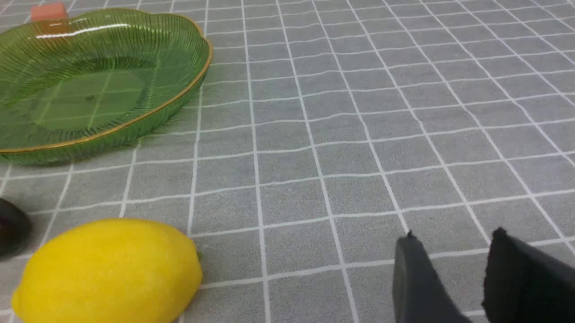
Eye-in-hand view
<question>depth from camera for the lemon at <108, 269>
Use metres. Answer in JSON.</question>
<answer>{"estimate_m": 0.186}</answer>
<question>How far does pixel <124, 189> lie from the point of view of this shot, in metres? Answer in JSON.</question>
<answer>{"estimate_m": 0.306}</answer>
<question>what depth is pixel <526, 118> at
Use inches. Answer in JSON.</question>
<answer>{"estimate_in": 13.7}</answer>
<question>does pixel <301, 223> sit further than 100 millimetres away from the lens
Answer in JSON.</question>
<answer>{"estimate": true}</answer>
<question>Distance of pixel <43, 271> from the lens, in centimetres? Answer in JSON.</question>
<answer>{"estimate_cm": 18.7}</answer>
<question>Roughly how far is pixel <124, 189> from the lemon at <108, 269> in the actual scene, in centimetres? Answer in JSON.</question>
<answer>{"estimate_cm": 13.1}</answer>
